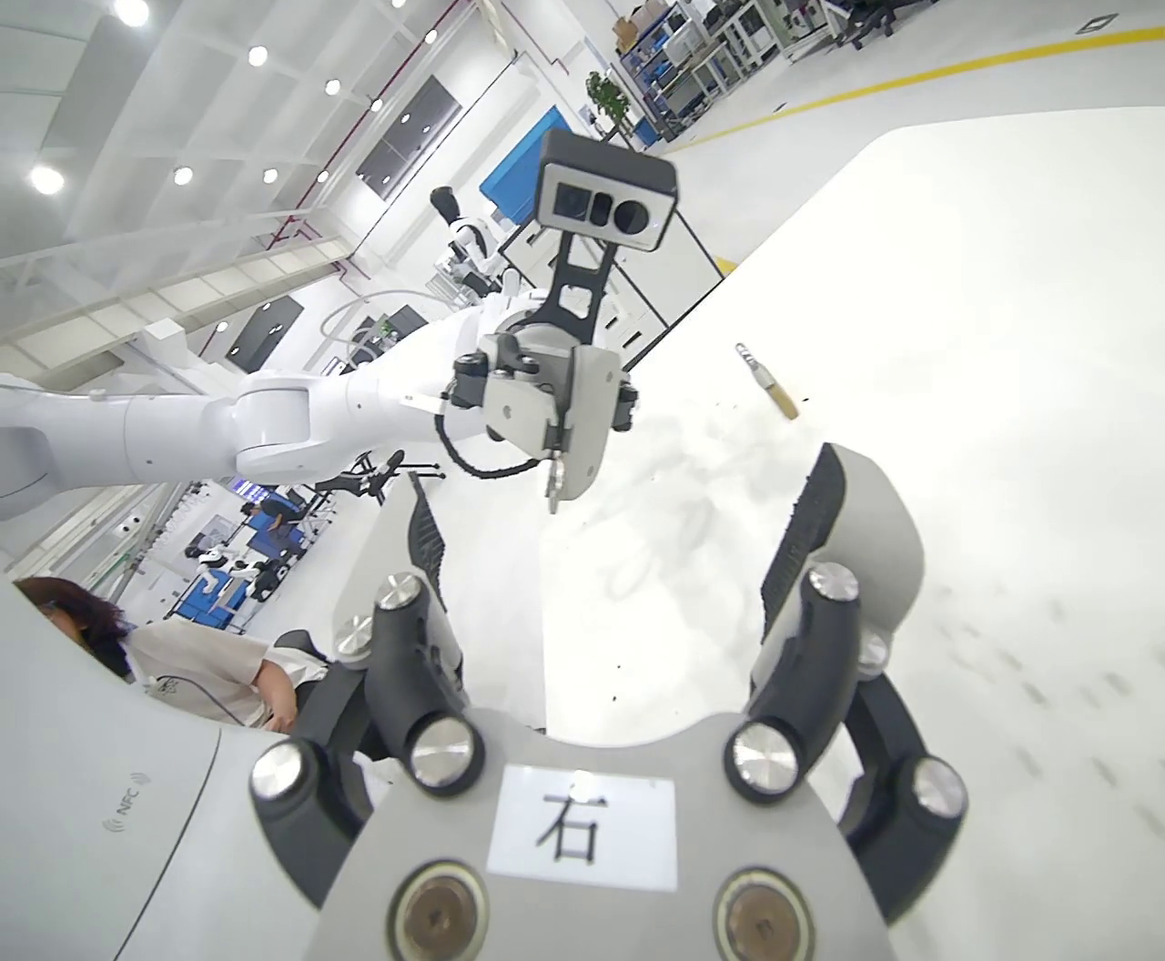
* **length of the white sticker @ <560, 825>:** 2.2 centimeters
